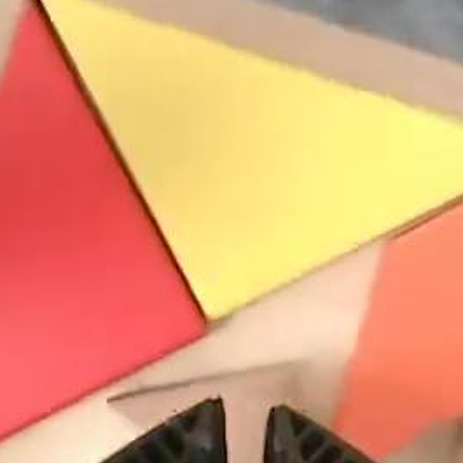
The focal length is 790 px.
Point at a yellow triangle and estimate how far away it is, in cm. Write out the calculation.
Pixel: (268, 168)
Opposite edges: (207, 314), (288, 66)
Size in pixels = √((288 − 207)² + (314 − 66)²) = 261 px
Actual size ≈ 4.8 cm
Depth = focal length × actual size / size in pixels = 790 × 4.8 / 261 = 14.5 cm
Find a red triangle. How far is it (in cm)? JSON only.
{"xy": [62, 292], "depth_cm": 14.9}
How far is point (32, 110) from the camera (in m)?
0.15
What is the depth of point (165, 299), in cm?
14.8
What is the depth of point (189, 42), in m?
0.15
